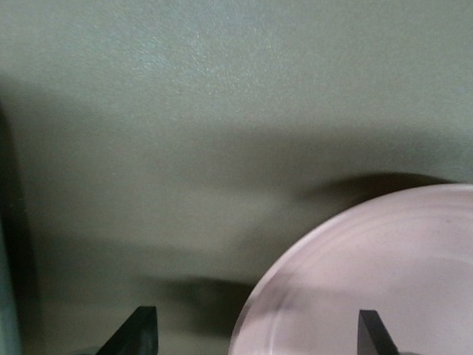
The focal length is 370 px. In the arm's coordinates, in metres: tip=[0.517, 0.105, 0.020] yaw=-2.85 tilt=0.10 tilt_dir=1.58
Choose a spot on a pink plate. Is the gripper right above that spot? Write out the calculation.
Pink plate: pixel (469, 269)
Going straight down, the gripper lands at: (259, 320)
Offset right in the picture ≈ 0.103 m
Offset up in the picture ≈ 0.019 m
Picture right, in the arm's axes = (cos(yaw), sin(yaw)) = (cos(-2.85), sin(-2.85)) = (-0.958, -0.287)
Picture up, in the arm's axes = (-sin(yaw), cos(yaw)) = (0.287, -0.958)
Move = offset right · picture right + offset up · picture up = 0.103 · (-0.958, -0.287) + 0.019 · (0.287, -0.958) = (-0.093, -0.048) m
New position = tip + move = (0.517, 0.105) + (-0.093, -0.048) = (0.424, 0.057) m
Length of the move = √((-0.093)² + (-0.048)²) = 0.105 m
Lined up (within 0.02 m)? 0.105 ≥ 0.02, so no
